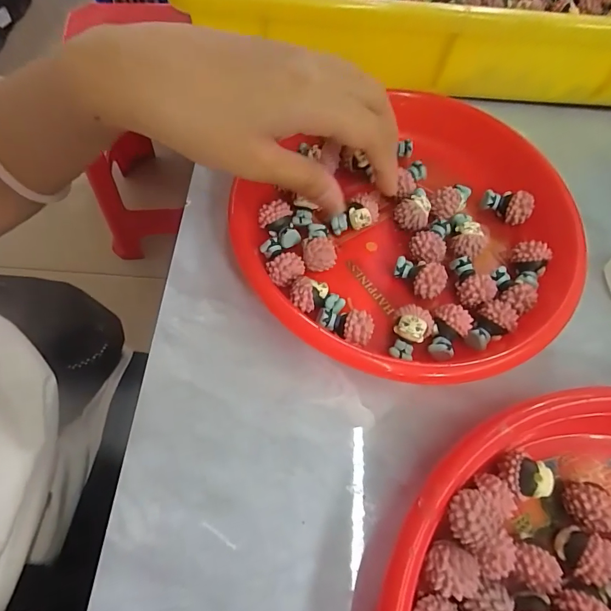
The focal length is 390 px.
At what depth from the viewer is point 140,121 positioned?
163 mm

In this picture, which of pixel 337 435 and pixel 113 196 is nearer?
pixel 337 435

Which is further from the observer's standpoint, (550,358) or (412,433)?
(550,358)

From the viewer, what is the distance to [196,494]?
0.18 metres

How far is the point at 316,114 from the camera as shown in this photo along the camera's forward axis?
0.17 metres

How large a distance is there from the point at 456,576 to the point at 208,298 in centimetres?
17.3

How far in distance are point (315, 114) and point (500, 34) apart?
6.59 inches

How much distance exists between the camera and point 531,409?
17.9 centimetres

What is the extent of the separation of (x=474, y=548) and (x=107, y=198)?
1145 millimetres

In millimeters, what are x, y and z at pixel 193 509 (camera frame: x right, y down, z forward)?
(-51, 92, 178)

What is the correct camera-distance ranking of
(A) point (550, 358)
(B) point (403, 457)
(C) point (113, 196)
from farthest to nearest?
(C) point (113, 196) > (A) point (550, 358) > (B) point (403, 457)

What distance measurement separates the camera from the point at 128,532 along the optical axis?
172mm

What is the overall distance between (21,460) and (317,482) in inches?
7.43

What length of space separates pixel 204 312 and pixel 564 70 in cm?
29.1

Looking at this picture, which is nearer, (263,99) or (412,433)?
(263,99)

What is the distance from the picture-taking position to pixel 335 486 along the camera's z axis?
0.602ft

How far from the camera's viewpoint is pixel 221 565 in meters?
0.17

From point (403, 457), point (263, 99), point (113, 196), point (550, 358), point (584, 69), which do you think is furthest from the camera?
point (113, 196)

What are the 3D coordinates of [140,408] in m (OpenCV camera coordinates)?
(-0.082, 0.051, 0.194)

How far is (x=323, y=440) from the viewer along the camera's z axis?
19.4 centimetres

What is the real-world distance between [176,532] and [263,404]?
0.220 ft

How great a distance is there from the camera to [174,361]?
0.676 ft

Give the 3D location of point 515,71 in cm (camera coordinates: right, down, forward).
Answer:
(14.5, -16.2, 27.1)
